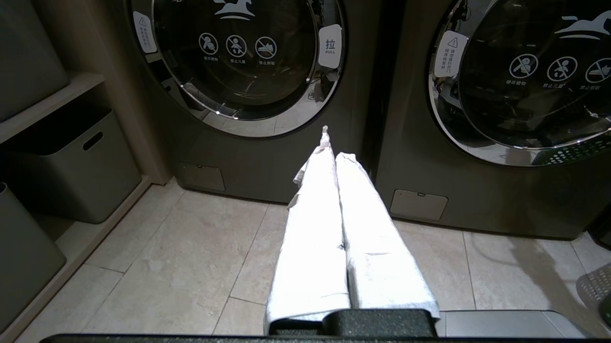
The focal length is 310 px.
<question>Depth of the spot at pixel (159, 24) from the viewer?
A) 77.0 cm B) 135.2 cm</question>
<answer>A</answer>
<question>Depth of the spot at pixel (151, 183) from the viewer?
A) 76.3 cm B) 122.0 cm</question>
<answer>B</answer>
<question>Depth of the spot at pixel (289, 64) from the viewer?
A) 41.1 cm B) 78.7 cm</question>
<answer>B</answer>
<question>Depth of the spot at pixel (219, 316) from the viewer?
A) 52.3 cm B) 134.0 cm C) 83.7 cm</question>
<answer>C</answer>
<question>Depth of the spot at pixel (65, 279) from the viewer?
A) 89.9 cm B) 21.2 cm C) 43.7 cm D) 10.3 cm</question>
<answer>A</answer>
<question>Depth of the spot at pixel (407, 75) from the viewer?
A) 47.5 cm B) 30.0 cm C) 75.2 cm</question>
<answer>C</answer>
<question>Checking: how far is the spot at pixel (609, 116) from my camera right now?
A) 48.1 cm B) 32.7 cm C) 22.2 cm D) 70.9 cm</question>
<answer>D</answer>
